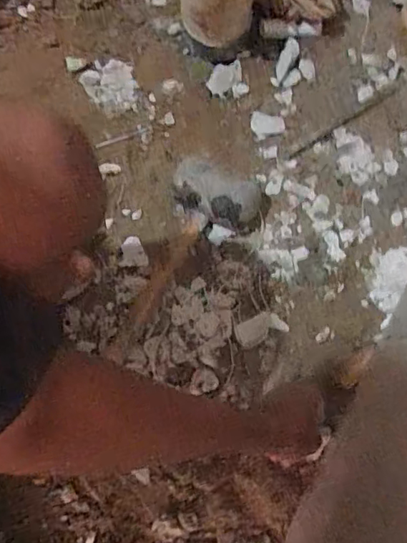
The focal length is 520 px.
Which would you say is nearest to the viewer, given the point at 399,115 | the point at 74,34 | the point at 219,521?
the point at 219,521

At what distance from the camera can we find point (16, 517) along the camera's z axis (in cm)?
62.2

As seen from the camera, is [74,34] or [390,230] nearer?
[390,230]

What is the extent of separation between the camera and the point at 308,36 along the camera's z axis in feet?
2.44

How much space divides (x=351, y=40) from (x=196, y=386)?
533 millimetres

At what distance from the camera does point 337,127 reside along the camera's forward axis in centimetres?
72.0

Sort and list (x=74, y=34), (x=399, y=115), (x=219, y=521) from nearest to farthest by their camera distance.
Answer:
(x=219, y=521) → (x=399, y=115) → (x=74, y=34)

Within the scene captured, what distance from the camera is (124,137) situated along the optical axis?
2.397 ft

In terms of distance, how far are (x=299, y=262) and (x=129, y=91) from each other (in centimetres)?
33.9

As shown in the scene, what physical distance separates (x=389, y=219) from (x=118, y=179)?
36.5cm

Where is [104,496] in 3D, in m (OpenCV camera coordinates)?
(-0.119, 0.270, 0.630)

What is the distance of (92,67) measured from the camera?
2.490 feet

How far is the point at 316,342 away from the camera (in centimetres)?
65.4

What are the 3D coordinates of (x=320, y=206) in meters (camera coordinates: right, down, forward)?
(0.157, -0.088, 0.692)

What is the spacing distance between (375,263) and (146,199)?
1.034ft

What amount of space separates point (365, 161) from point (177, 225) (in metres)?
0.27

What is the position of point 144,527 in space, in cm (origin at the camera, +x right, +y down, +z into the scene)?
(-7.0, 30.5, 61.9)

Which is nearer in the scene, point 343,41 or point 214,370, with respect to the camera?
point 214,370

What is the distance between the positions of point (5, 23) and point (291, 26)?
1.338ft

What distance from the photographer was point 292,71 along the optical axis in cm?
74.3

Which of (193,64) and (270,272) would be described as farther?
(193,64)

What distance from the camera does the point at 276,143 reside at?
2.366 feet

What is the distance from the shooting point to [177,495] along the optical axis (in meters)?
0.62
